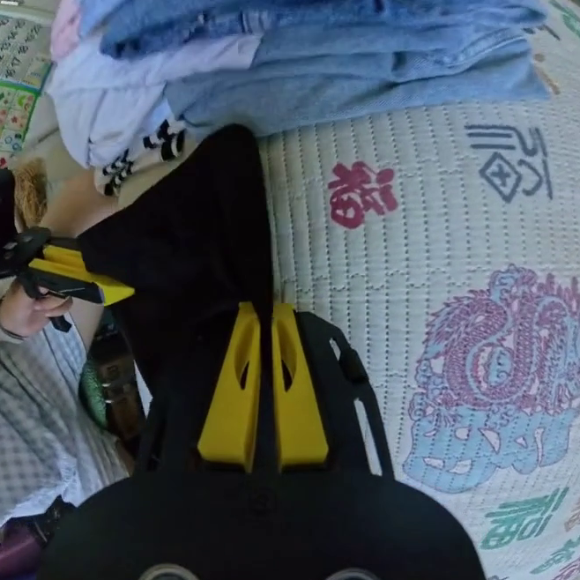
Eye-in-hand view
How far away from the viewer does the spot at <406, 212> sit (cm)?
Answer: 12.7 centimetres
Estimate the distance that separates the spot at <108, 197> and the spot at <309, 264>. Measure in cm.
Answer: 24.5 centimetres
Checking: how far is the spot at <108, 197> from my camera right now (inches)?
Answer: 8.8 inches
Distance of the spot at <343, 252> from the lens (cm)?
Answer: 14.4 centimetres
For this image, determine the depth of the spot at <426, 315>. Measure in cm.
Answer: 12.8 centimetres
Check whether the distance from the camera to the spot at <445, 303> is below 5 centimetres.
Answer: No
